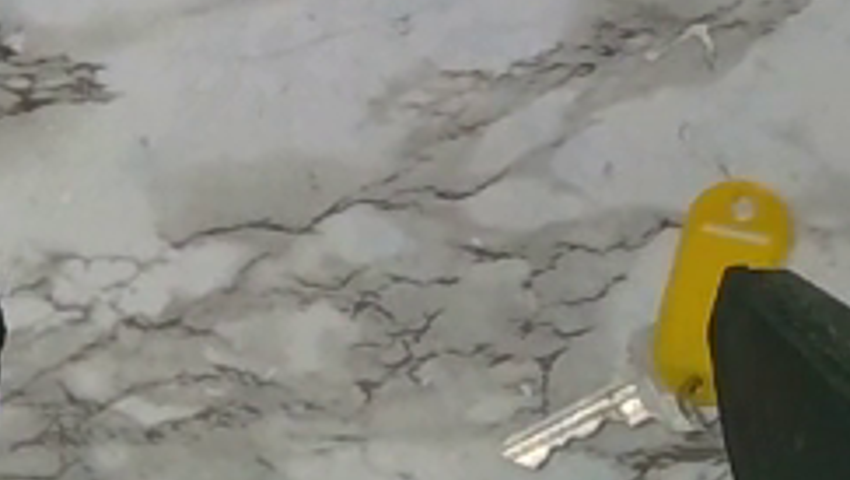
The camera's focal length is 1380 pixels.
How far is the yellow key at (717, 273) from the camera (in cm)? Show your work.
True size ≈ 4.7 cm
Edge pixels: (663, 383), (762, 185)
Apparent size = √((762 − 663)² + (383 − 185)²) = 221 px
Distance = focal length × true size / apparent size = 1380 × 4.7 / 221 = 29.3 cm
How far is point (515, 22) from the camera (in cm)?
32.7
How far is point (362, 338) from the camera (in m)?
0.315
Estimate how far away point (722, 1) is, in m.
0.312
